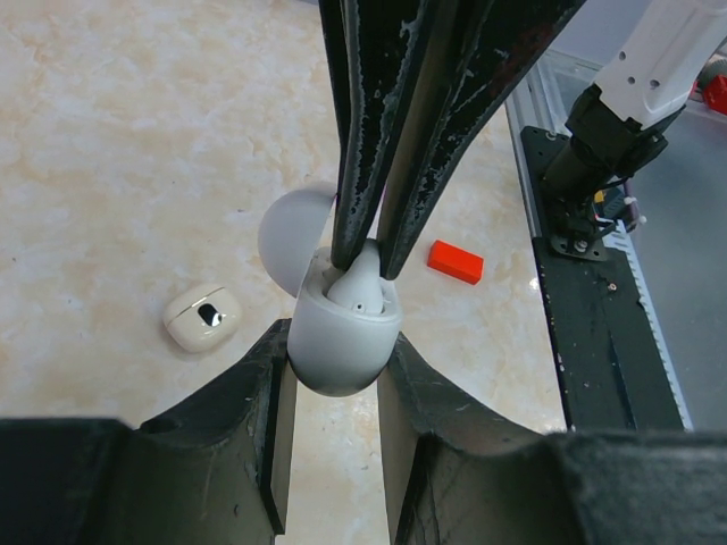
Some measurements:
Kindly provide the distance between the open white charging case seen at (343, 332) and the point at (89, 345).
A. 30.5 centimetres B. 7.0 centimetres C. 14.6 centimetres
A
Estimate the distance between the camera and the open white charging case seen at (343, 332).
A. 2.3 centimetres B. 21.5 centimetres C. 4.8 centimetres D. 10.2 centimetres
D
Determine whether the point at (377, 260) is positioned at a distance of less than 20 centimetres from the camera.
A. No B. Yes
B
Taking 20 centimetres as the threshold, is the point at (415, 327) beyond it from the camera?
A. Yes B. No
A
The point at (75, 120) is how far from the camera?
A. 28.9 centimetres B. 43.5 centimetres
B
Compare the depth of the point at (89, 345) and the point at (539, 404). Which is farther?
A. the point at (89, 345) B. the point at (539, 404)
B
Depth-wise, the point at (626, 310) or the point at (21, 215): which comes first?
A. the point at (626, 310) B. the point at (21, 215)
B
